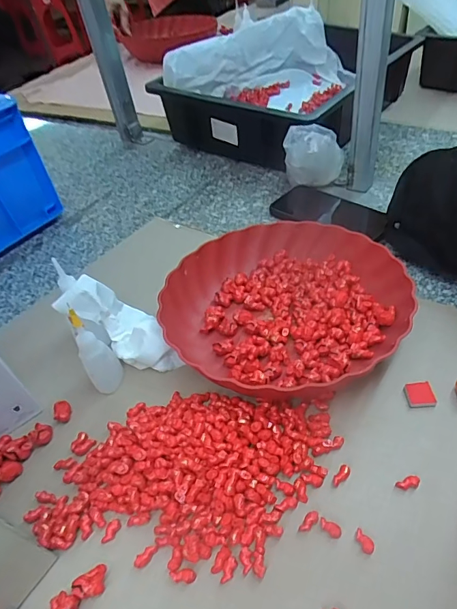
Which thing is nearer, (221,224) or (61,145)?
(221,224)

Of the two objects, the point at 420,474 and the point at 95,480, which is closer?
the point at 420,474

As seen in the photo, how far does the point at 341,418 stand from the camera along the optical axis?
0.347 metres

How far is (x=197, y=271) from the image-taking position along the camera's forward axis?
19.54 inches

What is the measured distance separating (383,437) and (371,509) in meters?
0.065

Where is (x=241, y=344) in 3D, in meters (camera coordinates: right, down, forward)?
(0.015, 0.043, 0.421)

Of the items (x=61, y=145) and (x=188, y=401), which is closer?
(x=188, y=401)

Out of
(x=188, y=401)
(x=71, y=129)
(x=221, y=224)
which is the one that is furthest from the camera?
(x=71, y=129)

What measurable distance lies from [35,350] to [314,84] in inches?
31.83

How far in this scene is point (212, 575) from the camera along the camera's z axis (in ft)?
0.874

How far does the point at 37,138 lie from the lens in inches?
36.48

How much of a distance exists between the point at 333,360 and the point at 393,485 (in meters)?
0.125

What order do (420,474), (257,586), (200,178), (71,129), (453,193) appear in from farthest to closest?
(71,129)
(200,178)
(453,193)
(420,474)
(257,586)

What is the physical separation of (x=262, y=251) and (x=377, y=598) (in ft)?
1.262

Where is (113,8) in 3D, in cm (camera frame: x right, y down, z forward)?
(-28.6, -75.6, 130.5)

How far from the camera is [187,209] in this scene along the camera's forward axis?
670mm

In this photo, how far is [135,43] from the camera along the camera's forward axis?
4.141ft

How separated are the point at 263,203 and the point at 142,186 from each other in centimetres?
21.3

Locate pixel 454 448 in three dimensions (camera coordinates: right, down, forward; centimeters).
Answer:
(18.6, 11.8, 30.7)

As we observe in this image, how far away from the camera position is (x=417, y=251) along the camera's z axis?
491 millimetres

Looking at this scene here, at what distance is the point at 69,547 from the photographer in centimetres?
29.8

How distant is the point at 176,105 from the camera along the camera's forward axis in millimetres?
785

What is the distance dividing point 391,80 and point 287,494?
2.784ft
